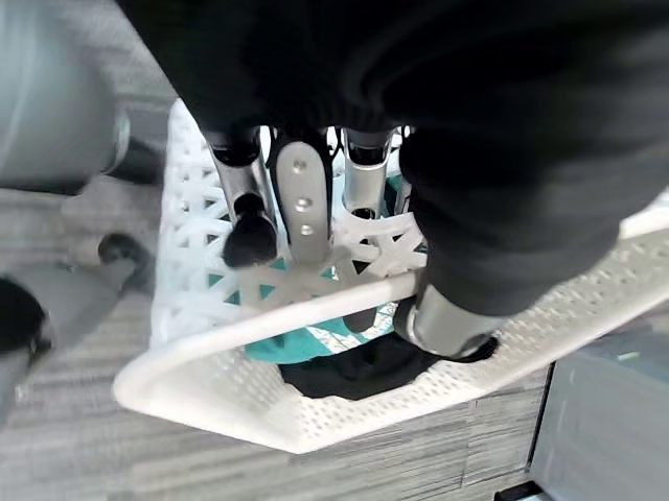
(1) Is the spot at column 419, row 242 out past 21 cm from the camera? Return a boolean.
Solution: false
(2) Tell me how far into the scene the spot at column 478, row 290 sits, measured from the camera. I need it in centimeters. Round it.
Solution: 8 cm
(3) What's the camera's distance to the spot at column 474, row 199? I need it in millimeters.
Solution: 58 mm
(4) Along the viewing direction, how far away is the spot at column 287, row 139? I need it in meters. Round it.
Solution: 0.08 m
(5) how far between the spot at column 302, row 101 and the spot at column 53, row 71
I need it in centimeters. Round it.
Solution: 23 cm
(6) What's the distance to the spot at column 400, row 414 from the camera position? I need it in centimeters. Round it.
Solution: 33 cm
